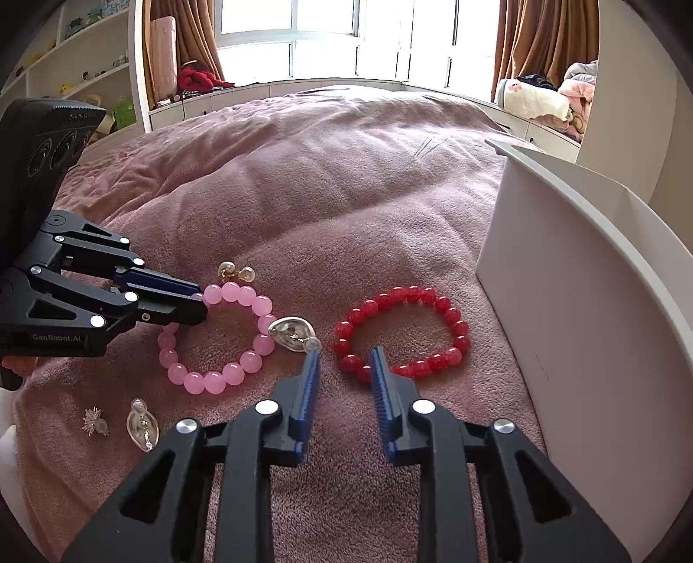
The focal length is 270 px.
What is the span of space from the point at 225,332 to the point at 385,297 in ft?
0.310

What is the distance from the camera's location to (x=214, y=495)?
0.078 m

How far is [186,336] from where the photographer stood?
0.135m

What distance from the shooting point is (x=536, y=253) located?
108 millimetres

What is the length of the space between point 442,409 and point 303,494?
71mm

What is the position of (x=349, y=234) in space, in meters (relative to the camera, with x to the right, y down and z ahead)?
(0.002, -0.038, 0.187)

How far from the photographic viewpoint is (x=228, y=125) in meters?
0.331

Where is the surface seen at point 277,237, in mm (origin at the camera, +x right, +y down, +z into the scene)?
(-51, -37, 189)

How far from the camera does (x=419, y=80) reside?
203.3 cm

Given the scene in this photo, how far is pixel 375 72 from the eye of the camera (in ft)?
6.619

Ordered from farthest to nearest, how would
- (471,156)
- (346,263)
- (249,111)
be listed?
(249,111), (471,156), (346,263)

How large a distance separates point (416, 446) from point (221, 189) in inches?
9.54

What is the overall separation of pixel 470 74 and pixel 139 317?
2650mm

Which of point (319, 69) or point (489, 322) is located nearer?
point (489, 322)

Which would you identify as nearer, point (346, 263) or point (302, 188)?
point (346, 263)

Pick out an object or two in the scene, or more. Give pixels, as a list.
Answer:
- red bracelet (401, 331)

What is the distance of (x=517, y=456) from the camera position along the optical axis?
5.1cm

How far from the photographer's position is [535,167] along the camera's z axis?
0.300ft
